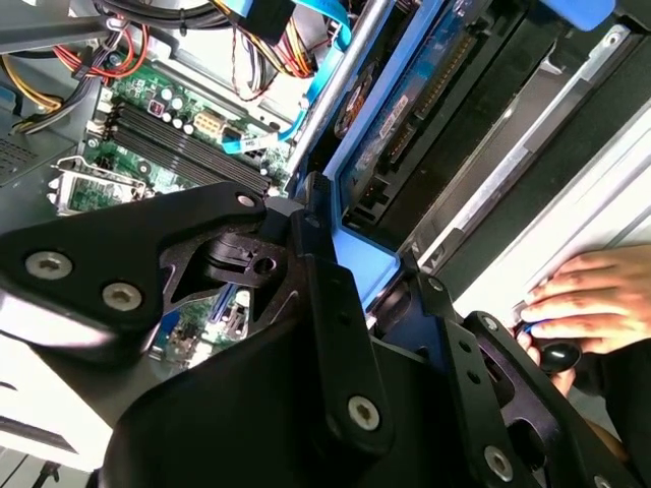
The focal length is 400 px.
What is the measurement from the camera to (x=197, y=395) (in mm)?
62

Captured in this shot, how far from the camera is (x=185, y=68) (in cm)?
30.9

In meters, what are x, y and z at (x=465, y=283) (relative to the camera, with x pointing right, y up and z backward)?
(0.070, -0.020, -0.198)

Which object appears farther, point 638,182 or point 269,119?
point 638,182

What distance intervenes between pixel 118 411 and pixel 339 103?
0.155 meters

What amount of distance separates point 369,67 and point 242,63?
0.545 feet

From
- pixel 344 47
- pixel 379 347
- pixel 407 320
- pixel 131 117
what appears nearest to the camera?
pixel 379 347

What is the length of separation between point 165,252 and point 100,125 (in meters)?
0.280

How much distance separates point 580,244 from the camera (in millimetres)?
384

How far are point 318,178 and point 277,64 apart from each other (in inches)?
5.26

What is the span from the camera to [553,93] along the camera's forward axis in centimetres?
16.1

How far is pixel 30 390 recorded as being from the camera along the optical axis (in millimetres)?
64

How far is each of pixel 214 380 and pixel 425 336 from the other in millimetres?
58

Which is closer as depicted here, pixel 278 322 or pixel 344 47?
pixel 278 322

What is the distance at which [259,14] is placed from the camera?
0.116 m

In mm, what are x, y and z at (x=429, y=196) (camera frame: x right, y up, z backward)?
(39, 17, -149)

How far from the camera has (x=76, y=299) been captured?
62mm

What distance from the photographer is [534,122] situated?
0.537ft

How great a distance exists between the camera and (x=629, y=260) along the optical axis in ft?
1.214

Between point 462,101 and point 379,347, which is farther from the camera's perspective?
point 462,101

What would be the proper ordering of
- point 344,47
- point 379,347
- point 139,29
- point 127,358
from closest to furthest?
point 127,358
point 379,347
point 344,47
point 139,29

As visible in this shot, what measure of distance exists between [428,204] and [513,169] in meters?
0.052

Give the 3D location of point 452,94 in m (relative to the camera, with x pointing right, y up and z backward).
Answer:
(0.044, 0.050, -0.136)
